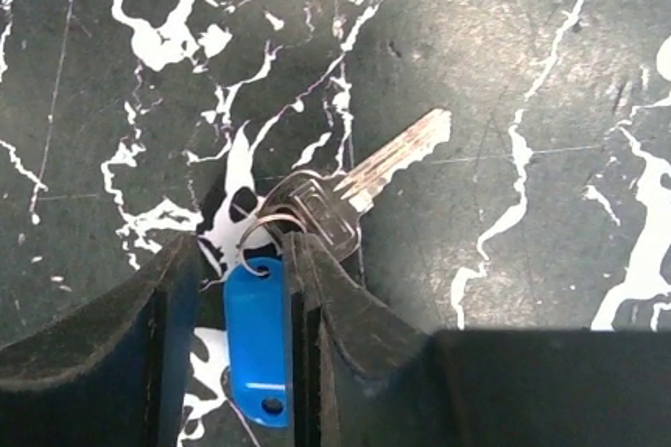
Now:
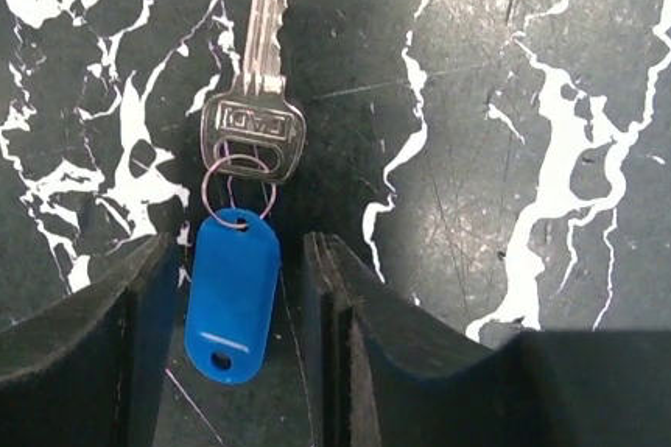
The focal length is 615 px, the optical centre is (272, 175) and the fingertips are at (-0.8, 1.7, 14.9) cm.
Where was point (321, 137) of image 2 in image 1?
[422, 201]
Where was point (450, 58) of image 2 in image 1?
[556, 138]
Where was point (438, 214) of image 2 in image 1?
[527, 285]
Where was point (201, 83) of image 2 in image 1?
[311, 139]
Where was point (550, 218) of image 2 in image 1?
[637, 300]
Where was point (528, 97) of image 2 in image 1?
[627, 182]
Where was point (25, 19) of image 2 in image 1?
[147, 62]
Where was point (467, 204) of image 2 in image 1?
[557, 279]
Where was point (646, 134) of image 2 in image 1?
out of view
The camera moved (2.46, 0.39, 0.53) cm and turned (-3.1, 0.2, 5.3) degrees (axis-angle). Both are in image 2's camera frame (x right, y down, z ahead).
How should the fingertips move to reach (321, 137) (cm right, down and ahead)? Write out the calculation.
Match in image 1: (422, 201)
Lens distortion: small
Without the rotation = (422, 201) rotated by (3.1, -0.2, -5.3) degrees = (420, 154)
Parallax in x = 420 - 321 = 99 px
Pixels from centre = 420 - 272 = 148 px
Depth = (focal length · move right - pixels from centre · move ahead) / parallax = (615 · 2.46 - 148 · 0.53) / 99 = (1512.9 - 78.44) / 99 = 1434.46 / 99 = 14.5 cm
Right of the camera = (x - centre x) · depth / focal length = (321 - 272) · 14.5 / 615 = 1.2 cm
Down from the camera = (y - centre y) · depth / focal length = (137 - 175) · 14.5 / 615 = -0.9 cm
Offset = (right, down, depth) - fingertips = (1.2, -0.9, 14.5) - (-0.8, 1.7, 14.9) = (2.0, -2.6, -0.4) cm
Between the fingers? no
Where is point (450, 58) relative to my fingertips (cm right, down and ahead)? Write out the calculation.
Match in image 1: (556, 138)
Lens distortion: small
Without the rotation = (556, 138) rotated by (3.1, -0.2, -5.3) degrees = (549, 78)
Parallax in x = 549 - 450 = 99 px
Pixels from centre = 549 - 272 = 277 px
Depth = (focal length · move right - pixels from centre · move ahead) / parallax = (615 · 2.46 - 277 · 0.53) / 99 = (1512.9 - 146.81) / 99 = 1366.09 / 99 = 13.8 cm
Right of the camera = (x - centre x) · depth / focal length = (450 - 272) · 13.8 / 615 = 4.0 cm
Down from the camera = (y - centre y) · depth / focal length = (58 - 175) · 13.8 / 615 = -2.6 cm
Offset = (right, down, depth) - fingertips = (4.0, -2.6, 13.8) - (-0.8, 1.7, 14.9) = (4.8, -4.3, -1.1) cm
Between the fingers? no
